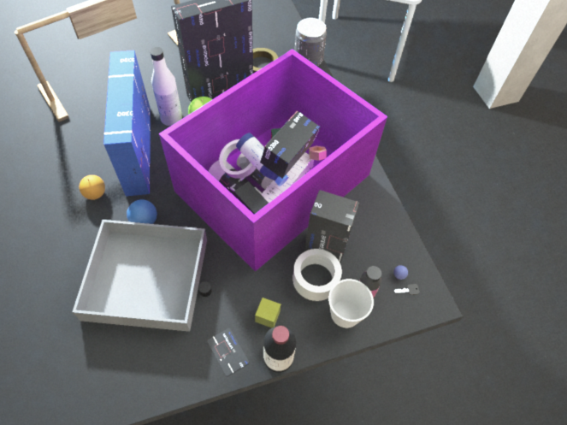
| farther target (the spot at (251, 106), the spot at (389, 115)) | The spot at (389, 115). |
| the nut seen at (317, 153) depth | 46 in. |
| the bin seen at (142, 275) z-depth | 43 in. |
| distance the ball seen at (141, 212) to the bin seen at (142, 275) | 6 in. |
| estimated 3D distance, the nut seen at (317, 153) to the cup seen at (350, 303) | 14 in. |
